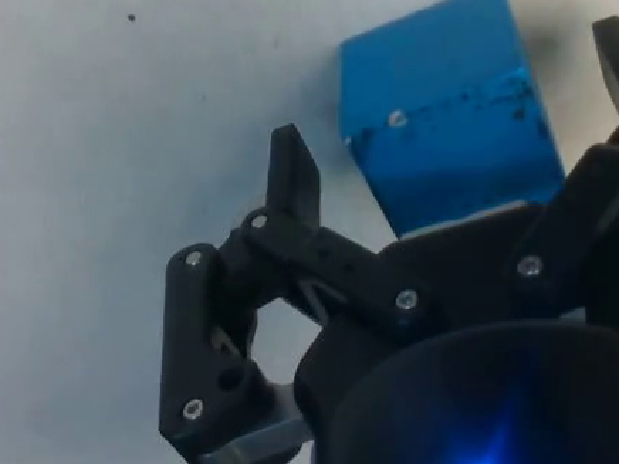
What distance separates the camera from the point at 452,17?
0.244 meters

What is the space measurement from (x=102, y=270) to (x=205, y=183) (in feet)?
0.196

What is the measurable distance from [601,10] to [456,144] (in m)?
0.069

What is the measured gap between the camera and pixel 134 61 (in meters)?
0.269

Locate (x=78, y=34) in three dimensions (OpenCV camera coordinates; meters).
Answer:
(-0.070, -0.060, 0.263)

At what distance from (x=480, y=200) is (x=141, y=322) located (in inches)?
6.51

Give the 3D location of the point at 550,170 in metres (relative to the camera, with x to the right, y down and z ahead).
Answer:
(0.065, -0.016, 0.230)

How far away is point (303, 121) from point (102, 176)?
0.073 metres

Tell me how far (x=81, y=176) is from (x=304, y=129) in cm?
8.0

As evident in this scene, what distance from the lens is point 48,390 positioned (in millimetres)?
378

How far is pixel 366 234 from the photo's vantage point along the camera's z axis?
313 mm

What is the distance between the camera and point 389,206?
0.241 m

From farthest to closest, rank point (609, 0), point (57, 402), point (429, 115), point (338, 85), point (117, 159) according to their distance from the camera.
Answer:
point (57, 402)
point (117, 159)
point (338, 85)
point (609, 0)
point (429, 115)

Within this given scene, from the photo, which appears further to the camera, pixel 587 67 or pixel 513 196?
pixel 587 67

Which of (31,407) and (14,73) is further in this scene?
(31,407)

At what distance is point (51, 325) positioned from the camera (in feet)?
1.151

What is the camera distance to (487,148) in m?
0.226

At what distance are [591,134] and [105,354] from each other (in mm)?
210

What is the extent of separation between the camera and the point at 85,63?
270 millimetres

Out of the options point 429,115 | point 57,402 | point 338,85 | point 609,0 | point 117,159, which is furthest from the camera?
point 57,402

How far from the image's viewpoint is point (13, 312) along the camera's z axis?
346 mm

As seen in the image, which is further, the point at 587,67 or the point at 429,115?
the point at 587,67

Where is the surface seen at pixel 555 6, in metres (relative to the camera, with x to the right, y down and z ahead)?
(0.072, -0.066, 0.252)
